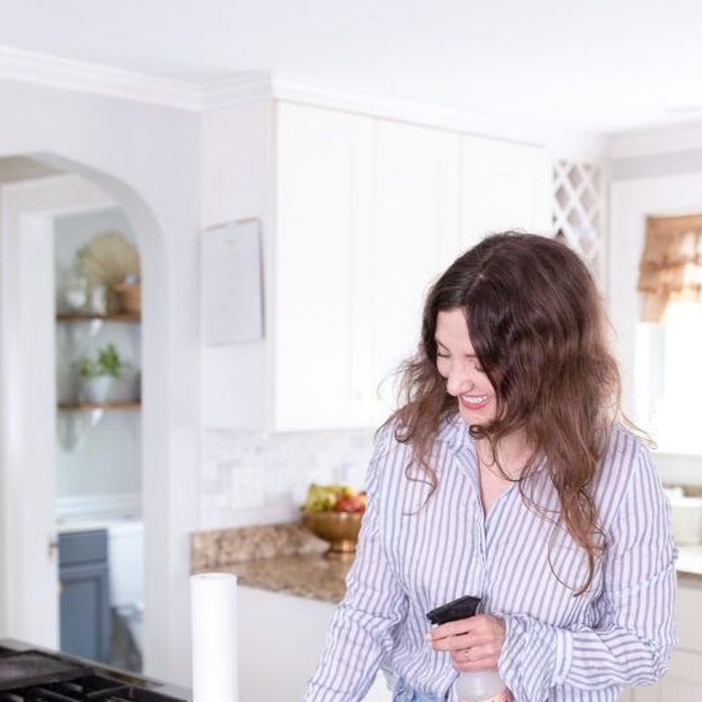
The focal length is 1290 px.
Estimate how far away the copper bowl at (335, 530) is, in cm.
409.8
